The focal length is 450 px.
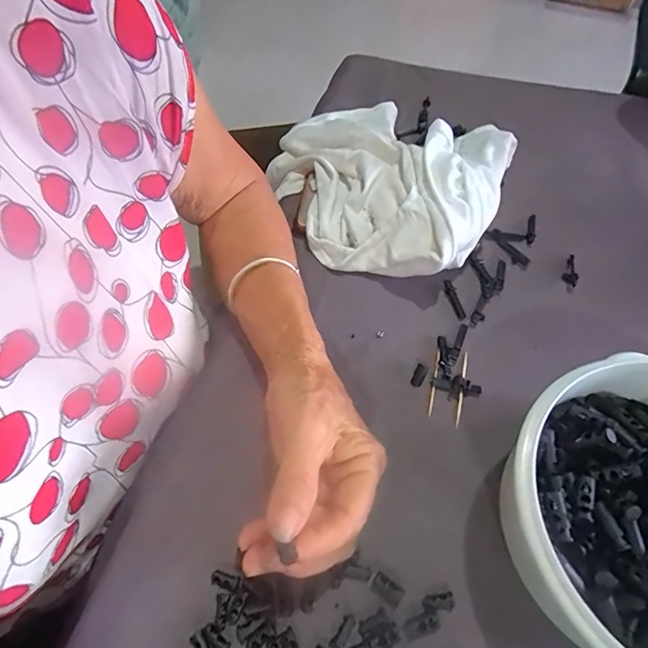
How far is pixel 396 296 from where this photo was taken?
37.2 cm

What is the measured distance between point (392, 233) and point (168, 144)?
0.591 ft

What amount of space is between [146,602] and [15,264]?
0.204 metres

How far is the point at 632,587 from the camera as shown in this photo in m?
0.220

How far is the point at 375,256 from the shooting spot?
1.208 feet

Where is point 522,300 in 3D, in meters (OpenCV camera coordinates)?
(0.163, -0.019, 0.366)

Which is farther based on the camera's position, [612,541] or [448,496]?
[448,496]

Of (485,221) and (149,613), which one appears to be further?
(485,221)

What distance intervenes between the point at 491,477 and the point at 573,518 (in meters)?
0.066

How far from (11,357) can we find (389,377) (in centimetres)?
23.4

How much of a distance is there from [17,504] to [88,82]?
0.204m

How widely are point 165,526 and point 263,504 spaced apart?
2.50 inches

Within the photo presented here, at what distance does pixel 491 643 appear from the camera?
24.8 centimetres

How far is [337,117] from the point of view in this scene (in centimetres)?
48.3

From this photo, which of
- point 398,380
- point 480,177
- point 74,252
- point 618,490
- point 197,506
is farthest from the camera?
point 480,177

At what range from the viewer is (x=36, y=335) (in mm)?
199

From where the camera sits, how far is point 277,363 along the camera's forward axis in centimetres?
29.4

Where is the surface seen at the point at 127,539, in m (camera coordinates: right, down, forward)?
(-0.123, 0.135, 0.279)

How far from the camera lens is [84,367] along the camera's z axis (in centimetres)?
23.1

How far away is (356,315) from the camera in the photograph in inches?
14.21

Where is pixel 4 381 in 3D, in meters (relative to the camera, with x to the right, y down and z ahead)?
(-0.138, 0.025, 0.192)

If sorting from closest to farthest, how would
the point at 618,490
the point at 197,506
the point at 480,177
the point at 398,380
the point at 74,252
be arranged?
the point at 74,252, the point at 618,490, the point at 197,506, the point at 398,380, the point at 480,177

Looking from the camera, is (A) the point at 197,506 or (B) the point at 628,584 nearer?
(B) the point at 628,584
